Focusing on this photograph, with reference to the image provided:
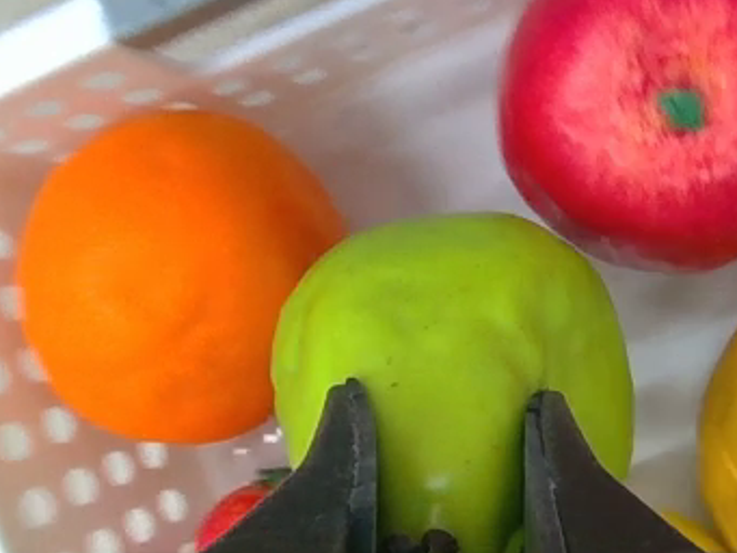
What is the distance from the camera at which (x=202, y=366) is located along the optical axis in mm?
197

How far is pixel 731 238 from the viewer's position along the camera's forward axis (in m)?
0.17

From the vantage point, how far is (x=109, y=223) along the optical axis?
0.640 feet

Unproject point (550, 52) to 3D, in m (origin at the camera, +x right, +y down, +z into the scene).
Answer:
(0.035, -0.043, 0.176)

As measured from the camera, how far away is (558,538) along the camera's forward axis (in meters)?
0.09

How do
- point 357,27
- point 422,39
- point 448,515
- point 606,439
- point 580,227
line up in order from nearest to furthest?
point 448,515, point 606,439, point 580,227, point 357,27, point 422,39

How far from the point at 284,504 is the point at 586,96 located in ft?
0.34

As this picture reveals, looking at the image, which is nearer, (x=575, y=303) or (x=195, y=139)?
(x=575, y=303)

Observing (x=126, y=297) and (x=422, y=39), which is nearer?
(x=126, y=297)

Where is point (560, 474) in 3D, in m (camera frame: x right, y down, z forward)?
(0.023, 0.024, 0.110)

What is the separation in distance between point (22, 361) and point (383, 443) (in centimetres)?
11.5

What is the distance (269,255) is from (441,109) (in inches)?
3.01

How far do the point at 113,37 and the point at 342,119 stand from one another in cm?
8.3

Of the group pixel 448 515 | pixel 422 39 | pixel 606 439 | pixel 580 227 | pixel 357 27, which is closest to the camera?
pixel 448 515

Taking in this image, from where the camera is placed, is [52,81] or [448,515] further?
[52,81]

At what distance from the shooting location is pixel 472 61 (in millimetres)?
244

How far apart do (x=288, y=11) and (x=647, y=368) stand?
124 millimetres

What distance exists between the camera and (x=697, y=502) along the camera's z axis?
0.760ft

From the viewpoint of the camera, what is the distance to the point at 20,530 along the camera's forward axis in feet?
0.66

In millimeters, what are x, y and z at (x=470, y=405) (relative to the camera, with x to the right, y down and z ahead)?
(15, 19, 137)

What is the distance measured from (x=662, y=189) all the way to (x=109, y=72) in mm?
113

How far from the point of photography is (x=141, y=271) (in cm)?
19.2

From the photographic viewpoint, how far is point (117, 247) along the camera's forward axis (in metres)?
0.19
